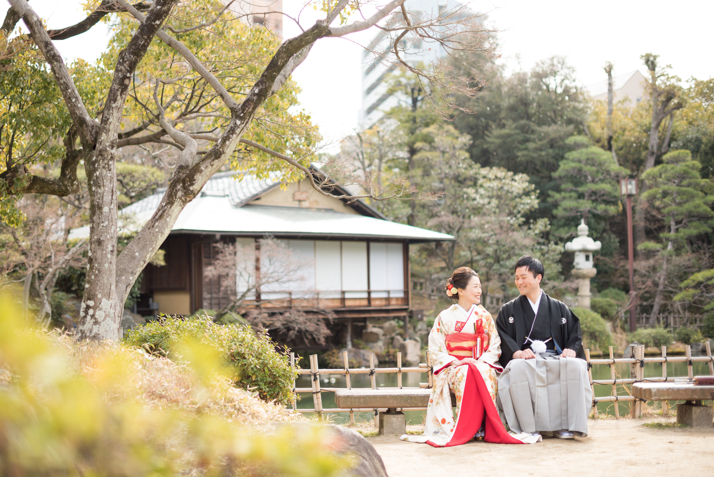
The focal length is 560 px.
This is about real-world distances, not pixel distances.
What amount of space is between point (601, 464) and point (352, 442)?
2.08 metres

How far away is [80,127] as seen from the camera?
4.98m

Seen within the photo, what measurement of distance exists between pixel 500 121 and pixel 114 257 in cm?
2425

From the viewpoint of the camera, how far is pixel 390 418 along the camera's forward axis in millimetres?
5156

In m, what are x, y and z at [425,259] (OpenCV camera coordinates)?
(2.74, 0.84, 22.25)

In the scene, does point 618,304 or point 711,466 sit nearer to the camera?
point 711,466

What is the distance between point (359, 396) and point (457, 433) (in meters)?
0.96

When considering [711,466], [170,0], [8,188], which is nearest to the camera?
[711,466]

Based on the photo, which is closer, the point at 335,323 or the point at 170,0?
the point at 170,0

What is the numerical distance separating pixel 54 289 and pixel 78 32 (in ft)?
30.0

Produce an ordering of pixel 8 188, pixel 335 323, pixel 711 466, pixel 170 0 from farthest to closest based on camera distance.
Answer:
pixel 335 323 → pixel 8 188 → pixel 170 0 → pixel 711 466

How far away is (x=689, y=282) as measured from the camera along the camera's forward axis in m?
18.7

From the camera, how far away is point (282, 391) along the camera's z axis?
457cm

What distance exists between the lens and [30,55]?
567 centimetres

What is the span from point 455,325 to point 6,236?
9.68m

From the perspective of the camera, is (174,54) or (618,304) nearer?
(174,54)

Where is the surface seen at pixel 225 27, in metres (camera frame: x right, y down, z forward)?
(-1.63, -2.63, 6.95)

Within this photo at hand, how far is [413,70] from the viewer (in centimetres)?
591

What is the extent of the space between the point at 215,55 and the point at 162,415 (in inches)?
258

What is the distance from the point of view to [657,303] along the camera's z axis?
1956 cm

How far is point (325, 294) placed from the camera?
15.8 metres

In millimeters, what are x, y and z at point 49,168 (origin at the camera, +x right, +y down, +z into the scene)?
(-7075, -1612, 12867)

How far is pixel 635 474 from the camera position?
3537 mm
